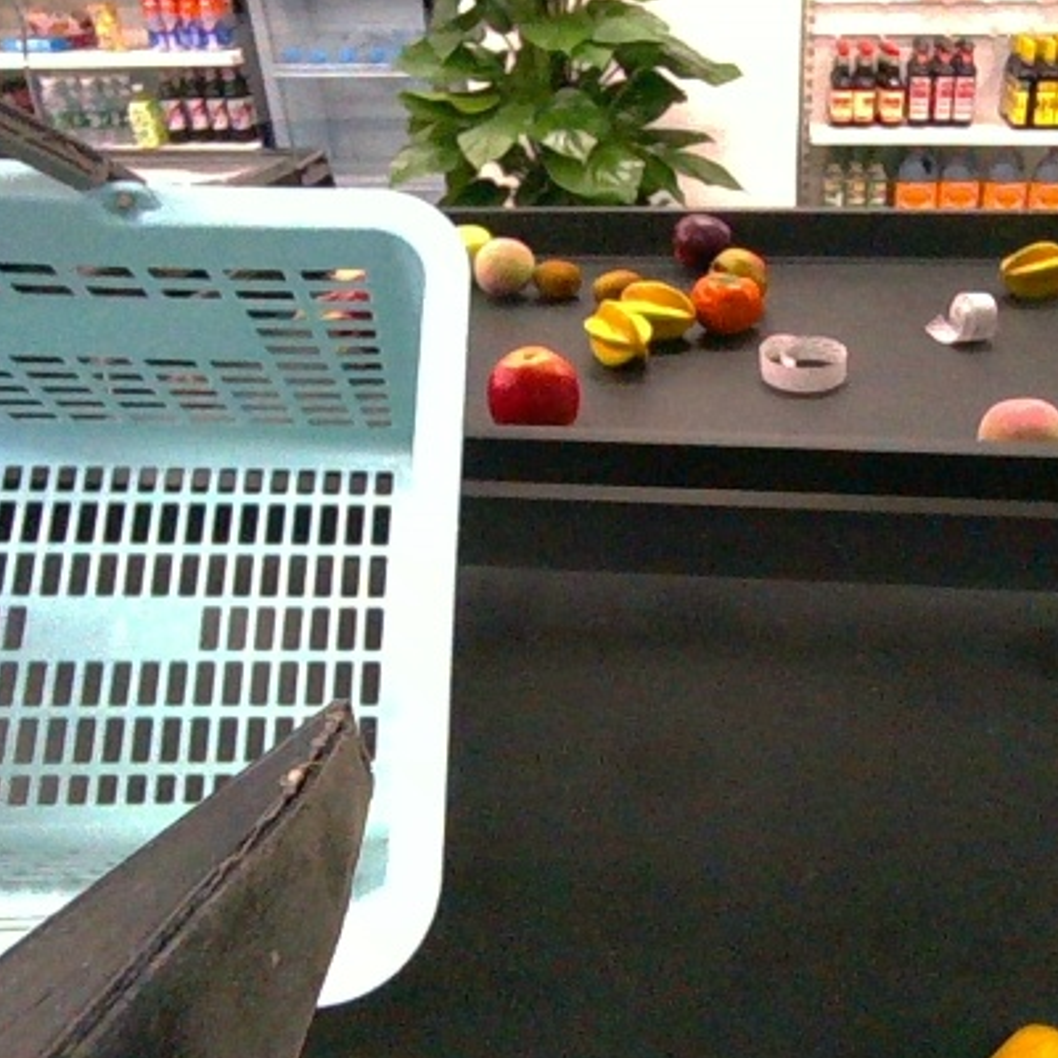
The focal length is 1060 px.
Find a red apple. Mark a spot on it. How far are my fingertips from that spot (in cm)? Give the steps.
Where the fingertips would meet: at (772, 728), depth ≈ 10.0 cm
Red apple: at (535, 387), depth ≈ 102.3 cm
Forward = object depth - fingertip depth = 102.3 - 10.0 = 92.3 cm
Right of the fingertips ≈ -15.7 cm
Down from the fingertips ≈ -12.3 cm
Distance = √(forward² + right² + down²) = √(92.3² + (-15.7)² + (-12.3)²) = 94.4 cm
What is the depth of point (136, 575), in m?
0.534
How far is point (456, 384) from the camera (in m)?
0.355
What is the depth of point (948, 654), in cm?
76.0
